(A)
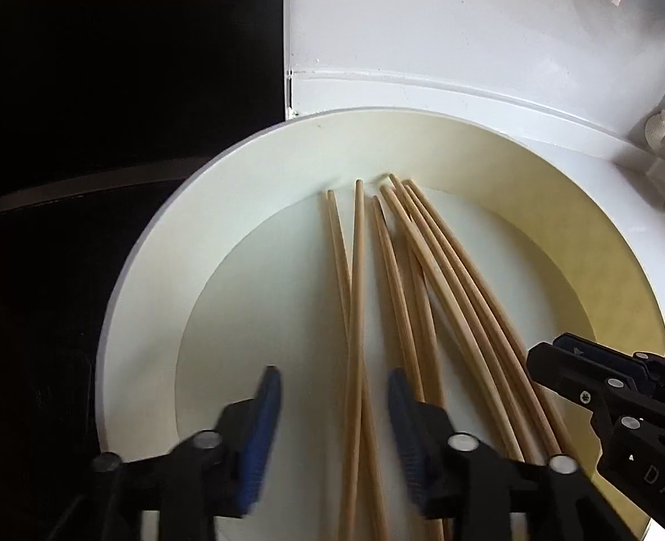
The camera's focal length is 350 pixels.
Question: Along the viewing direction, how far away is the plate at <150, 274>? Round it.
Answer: 0.13 metres

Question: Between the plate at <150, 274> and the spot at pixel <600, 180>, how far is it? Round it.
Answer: 0.46 metres

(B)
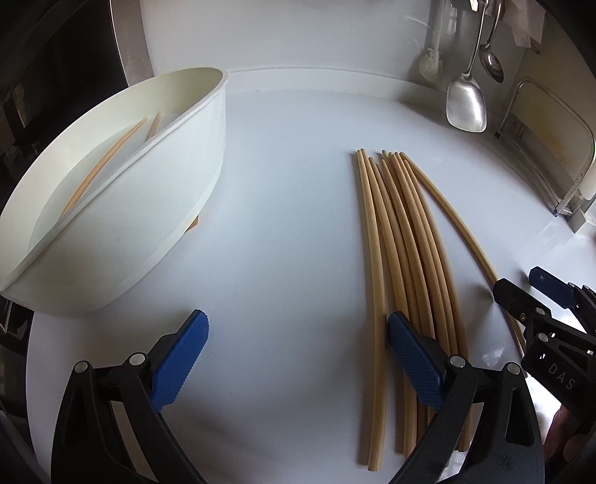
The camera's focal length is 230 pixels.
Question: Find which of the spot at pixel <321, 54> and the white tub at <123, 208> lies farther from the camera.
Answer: the spot at pixel <321, 54>

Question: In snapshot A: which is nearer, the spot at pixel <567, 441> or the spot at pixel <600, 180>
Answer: the spot at pixel <567, 441>

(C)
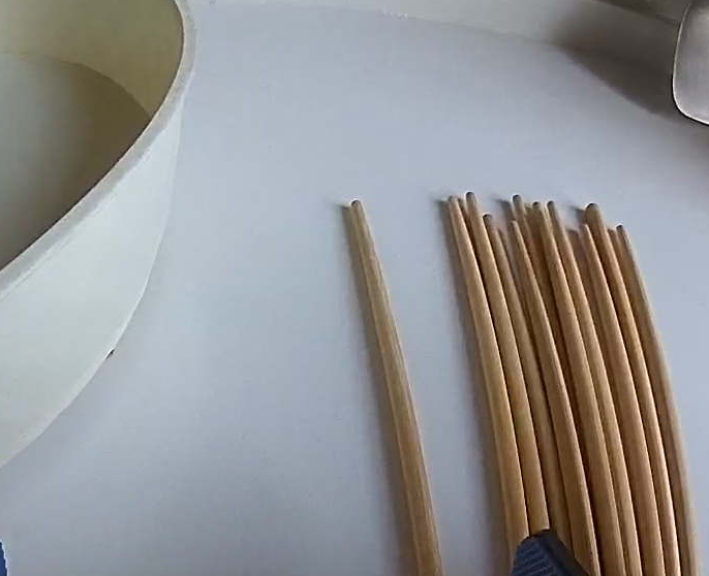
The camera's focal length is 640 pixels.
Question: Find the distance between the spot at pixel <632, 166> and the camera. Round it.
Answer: 0.32 metres

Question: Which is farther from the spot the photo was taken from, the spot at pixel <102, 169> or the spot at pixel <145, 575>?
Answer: the spot at pixel <102, 169>

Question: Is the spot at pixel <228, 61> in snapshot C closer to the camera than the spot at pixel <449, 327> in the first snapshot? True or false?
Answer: false

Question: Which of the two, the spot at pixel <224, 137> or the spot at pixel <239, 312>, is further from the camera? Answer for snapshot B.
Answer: the spot at pixel <224, 137>

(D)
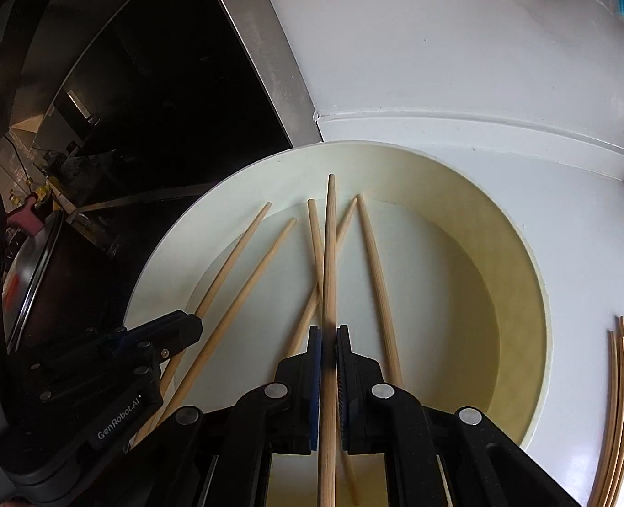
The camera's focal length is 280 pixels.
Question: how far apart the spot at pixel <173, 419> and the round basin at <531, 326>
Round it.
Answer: 0.16 metres

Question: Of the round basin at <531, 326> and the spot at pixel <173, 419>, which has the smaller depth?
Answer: the spot at pixel <173, 419>

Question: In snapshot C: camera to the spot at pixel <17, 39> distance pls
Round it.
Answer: 0.26 metres

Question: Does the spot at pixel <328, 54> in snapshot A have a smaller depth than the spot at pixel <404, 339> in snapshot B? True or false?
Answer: false

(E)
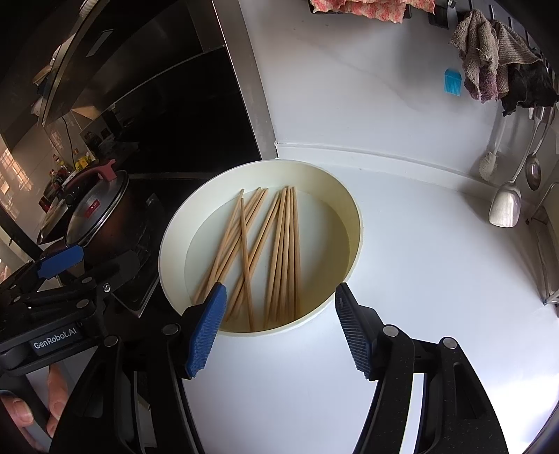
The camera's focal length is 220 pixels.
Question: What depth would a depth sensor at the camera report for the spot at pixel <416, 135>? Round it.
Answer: 0.32 metres

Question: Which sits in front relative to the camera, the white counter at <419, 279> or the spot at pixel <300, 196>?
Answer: the white counter at <419, 279>

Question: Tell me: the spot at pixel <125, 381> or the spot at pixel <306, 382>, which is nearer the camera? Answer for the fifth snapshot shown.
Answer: the spot at pixel <125, 381>

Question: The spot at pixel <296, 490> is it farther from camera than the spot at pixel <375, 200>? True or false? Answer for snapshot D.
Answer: false

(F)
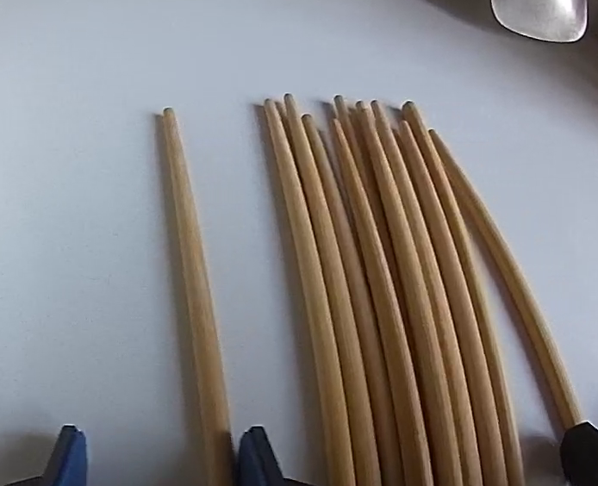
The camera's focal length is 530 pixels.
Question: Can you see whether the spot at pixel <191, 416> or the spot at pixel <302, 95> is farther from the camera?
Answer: the spot at pixel <302, 95>

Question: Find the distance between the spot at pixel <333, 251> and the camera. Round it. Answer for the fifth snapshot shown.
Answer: 0.29 metres

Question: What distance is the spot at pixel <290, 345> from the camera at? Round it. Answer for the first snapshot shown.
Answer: 0.17 metres

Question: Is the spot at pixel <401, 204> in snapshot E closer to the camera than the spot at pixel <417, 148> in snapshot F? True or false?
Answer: false

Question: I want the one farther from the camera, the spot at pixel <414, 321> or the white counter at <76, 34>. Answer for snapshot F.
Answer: the white counter at <76, 34>

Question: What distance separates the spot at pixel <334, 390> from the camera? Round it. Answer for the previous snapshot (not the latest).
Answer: 0.21 metres

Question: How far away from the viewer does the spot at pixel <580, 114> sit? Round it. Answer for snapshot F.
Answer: 0.30 metres

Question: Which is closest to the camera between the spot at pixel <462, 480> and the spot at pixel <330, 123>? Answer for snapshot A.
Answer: the spot at pixel <462, 480>

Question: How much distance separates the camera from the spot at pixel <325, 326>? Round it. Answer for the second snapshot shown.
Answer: 0.12 metres

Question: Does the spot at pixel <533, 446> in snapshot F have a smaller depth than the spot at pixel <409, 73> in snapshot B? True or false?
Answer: true

